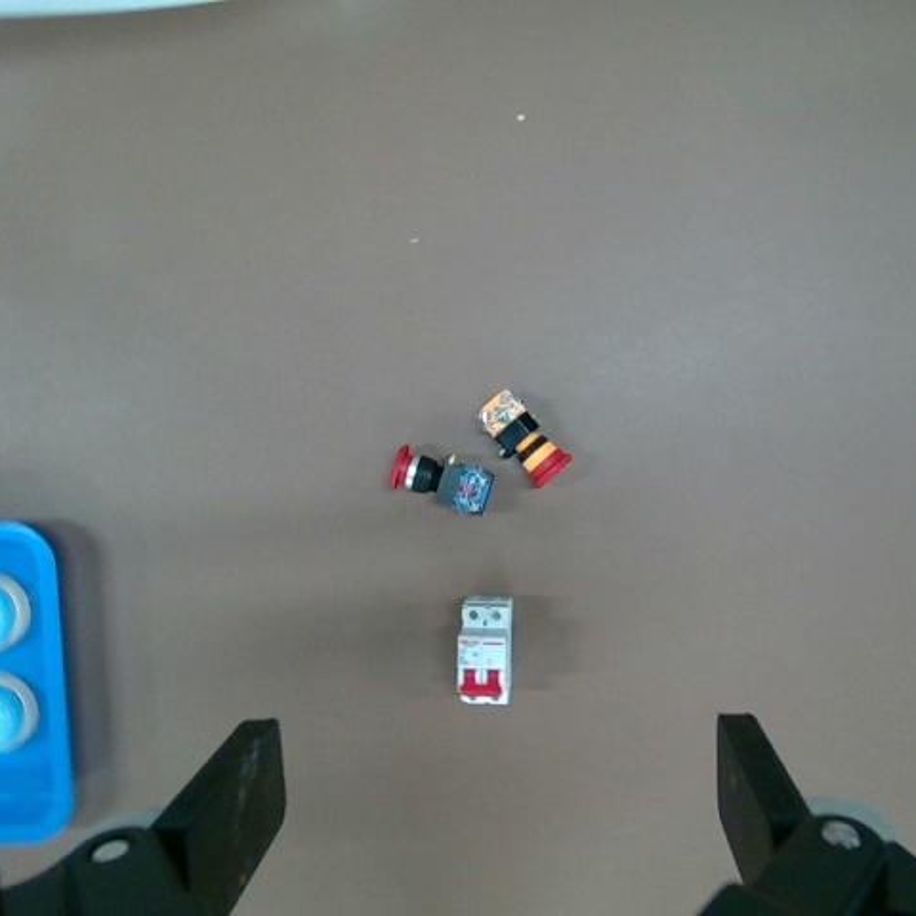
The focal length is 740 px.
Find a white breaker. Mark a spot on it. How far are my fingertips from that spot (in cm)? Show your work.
Where the fingertips would meet: pixel (499, 729), depth ≈ 16.4 cm
White breaker: pixel (481, 676), depth ≈ 54.1 cm
Ahead = object depth - fingertip depth = 54.1 - 16.4 = 37.7 cm
Right of the fingertips ≈ -3.8 cm
Down from the fingertips ≈ 9.8 cm
Straight-line distance = sqrt(ahead^2 + right^2 + down^2) = sqrt(37.7^2 + (-3.8)^2 + 9.8^2) = 39.1 cm
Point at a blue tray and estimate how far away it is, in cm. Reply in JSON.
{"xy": [12, 796], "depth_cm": 62.0}
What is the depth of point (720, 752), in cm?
14.5
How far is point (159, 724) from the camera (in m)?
0.620
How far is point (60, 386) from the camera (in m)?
0.603
